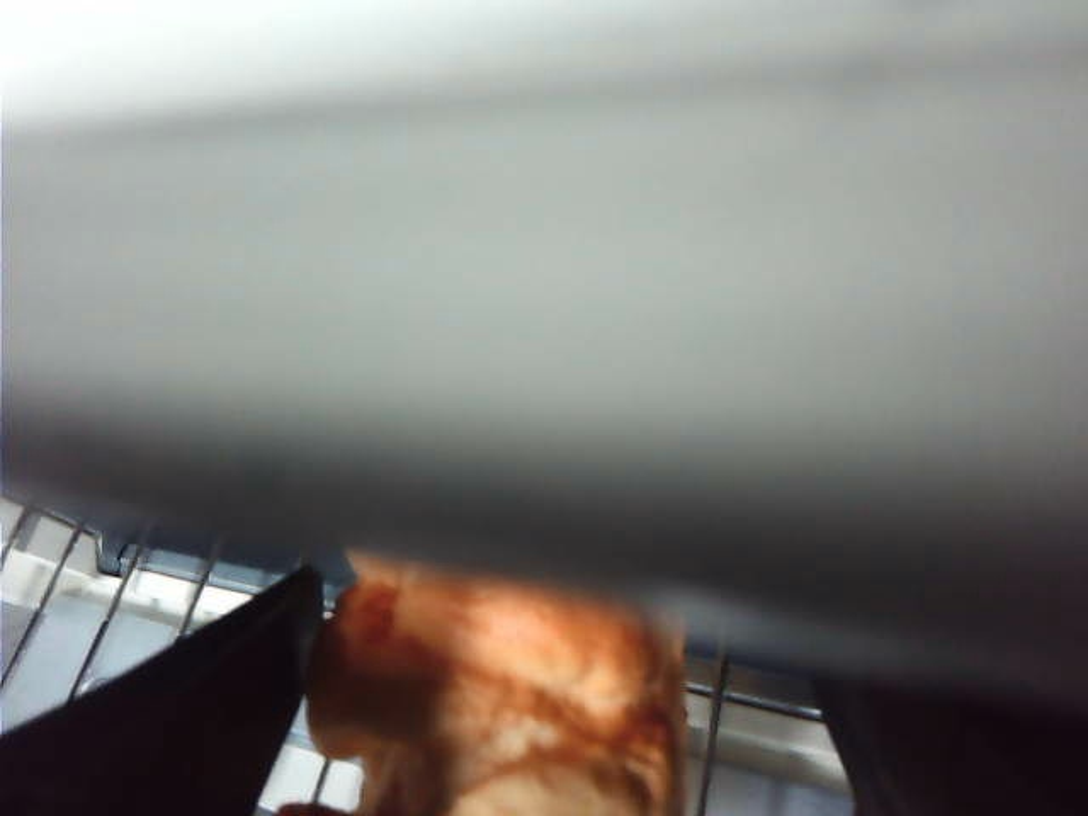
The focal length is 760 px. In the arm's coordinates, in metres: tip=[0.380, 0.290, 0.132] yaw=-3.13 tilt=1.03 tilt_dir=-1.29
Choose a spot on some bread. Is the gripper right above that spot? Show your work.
Bread: at (510, 697)
Going straight down, the gripper lands at: (582, 606)
Gap right in the image ≈ 0.002 m
Gap up in the image ≈ -0.022 m
Image right, in the arm's axes = (cos(yaw), sin(yaw)) = (cos(-3.13), sin(-3.13)) = (-1.000, -0.012)
Image up, in the arm's axes = (-sin(yaw), cos(yaw)) = (0.012, -1.000)
Move = gap right × image right + gap up × image up = 0.002 × (-1.000, -0.012) + (-0.022) × (0.012, -1.000) = (-0.002, 0.022) m
Target = tip + move = (0.380, 0.290) + (-0.002, 0.022) = (0.378, 0.312) m
Length of the move = √((-0.002)² + 0.022²) = 0.022 m
Lined up (within 0.02 m)? 0.022 ≥ 0.02, so no
